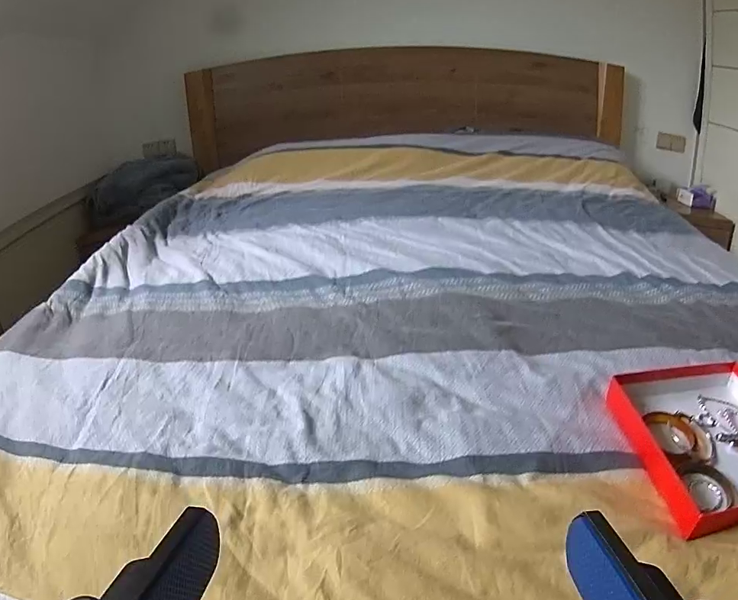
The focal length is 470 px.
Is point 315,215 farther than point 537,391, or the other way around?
point 315,215

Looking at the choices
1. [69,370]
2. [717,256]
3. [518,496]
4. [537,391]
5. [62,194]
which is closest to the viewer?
[518,496]

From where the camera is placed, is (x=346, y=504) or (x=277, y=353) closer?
(x=346, y=504)

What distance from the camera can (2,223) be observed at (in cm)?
126.0

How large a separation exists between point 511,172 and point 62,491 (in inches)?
59.19

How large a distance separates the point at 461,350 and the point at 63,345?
24.18 inches

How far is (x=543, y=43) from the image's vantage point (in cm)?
171.8

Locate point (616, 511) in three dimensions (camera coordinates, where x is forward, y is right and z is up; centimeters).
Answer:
(33.4, 21.4, -17.5)

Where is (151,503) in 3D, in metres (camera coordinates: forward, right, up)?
(0.370, -0.204, -0.177)

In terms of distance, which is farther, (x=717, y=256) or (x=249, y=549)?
(x=717, y=256)

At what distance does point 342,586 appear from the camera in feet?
0.977

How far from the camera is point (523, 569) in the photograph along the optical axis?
29.8 centimetres

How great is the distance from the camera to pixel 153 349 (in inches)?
24.72

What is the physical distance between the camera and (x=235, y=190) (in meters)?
1.471

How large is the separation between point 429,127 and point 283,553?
1809mm

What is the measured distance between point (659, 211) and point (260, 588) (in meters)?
1.471

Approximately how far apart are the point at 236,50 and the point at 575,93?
1.427 meters

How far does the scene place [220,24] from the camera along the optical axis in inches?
67.35

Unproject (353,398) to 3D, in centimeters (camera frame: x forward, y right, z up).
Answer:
(50.6, -1.7, -10.6)

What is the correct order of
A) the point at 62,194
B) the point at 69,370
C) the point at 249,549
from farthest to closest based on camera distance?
1. the point at 62,194
2. the point at 69,370
3. the point at 249,549

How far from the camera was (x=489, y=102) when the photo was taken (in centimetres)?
179.9

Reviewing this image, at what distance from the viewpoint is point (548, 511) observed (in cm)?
34.4

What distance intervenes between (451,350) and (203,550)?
504 mm
